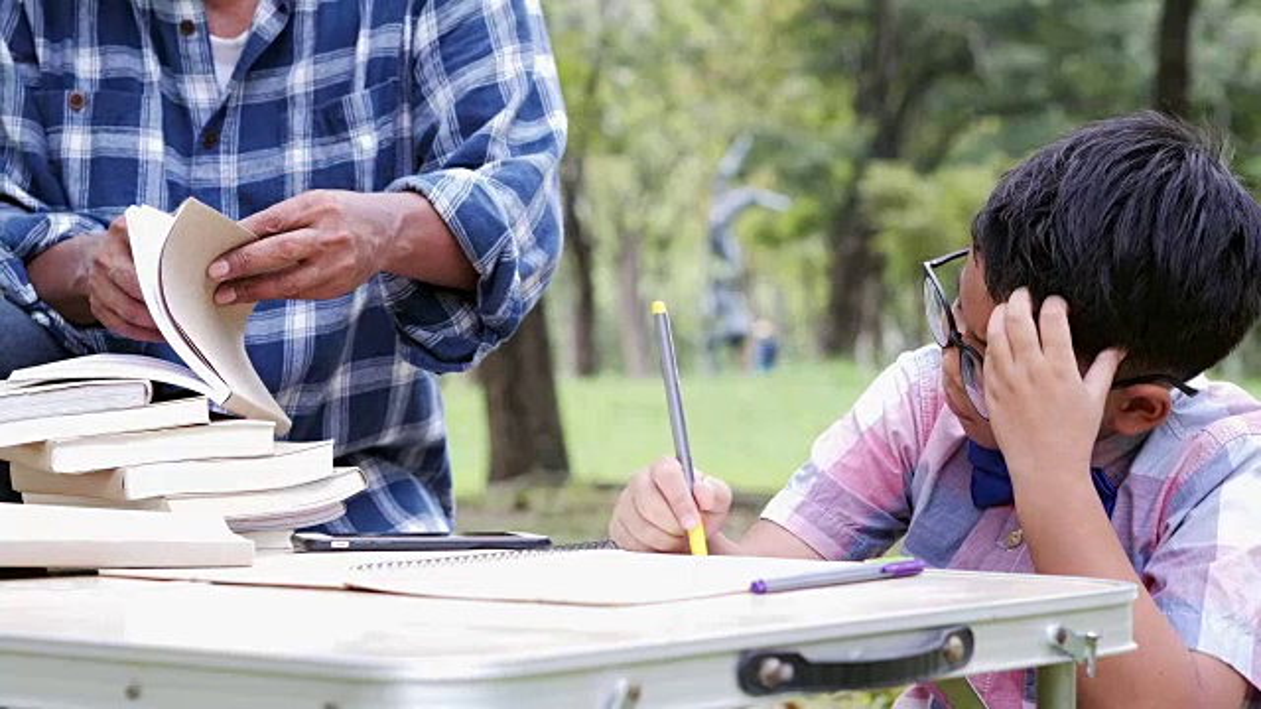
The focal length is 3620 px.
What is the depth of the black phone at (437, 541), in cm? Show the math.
Edge pixels: (293, 543), (551, 540)
Real span across the view ≈ 14.8 cm
Apparent span = √((551 - 293)² + (543 - 540)²) = 258 px
Depth = focal length × real span / apparent span = 3620 × 14.8 / 258 = 207.7 cm
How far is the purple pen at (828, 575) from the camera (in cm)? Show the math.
Edge pixels: (748, 587), (926, 565)
Real span across the view ≈ 8.8 cm
Apparent span = √((926 - 748)² + (587 - 565)²) = 179 px
Depth = focal length × real span / apparent span = 3620 × 8.8 / 179 = 178.0 cm
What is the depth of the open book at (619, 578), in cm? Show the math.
Edge pixels: (349, 572), (827, 569)
Real span across the view ≈ 23.9 cm
Apparent span = √((827 - 349)² + (572 - 569)²) = 478 px
Depth = focal length × real span / apparent span = 3620 × 23.9 / 478 = 181.0 cm
